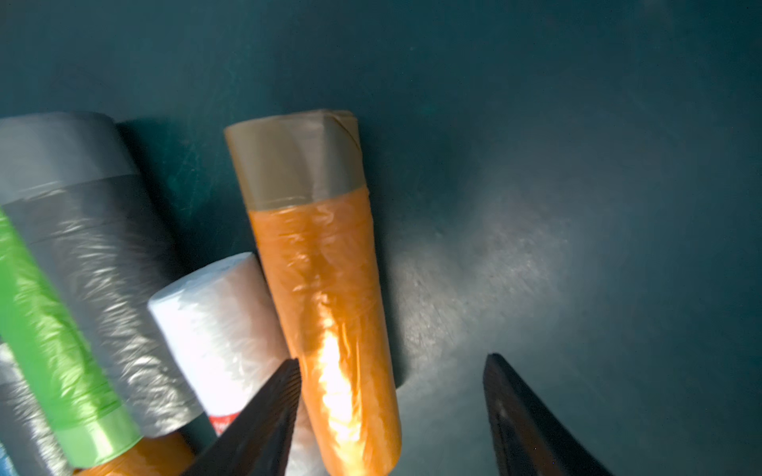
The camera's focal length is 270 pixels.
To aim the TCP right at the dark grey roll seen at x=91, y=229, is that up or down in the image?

up

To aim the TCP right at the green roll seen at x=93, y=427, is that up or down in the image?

down

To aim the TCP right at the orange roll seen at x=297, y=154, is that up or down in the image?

up

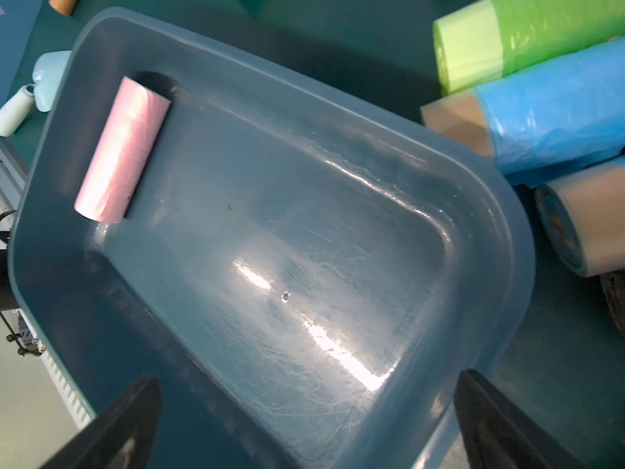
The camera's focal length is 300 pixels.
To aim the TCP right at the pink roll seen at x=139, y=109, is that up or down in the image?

up

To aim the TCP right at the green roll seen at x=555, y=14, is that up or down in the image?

up

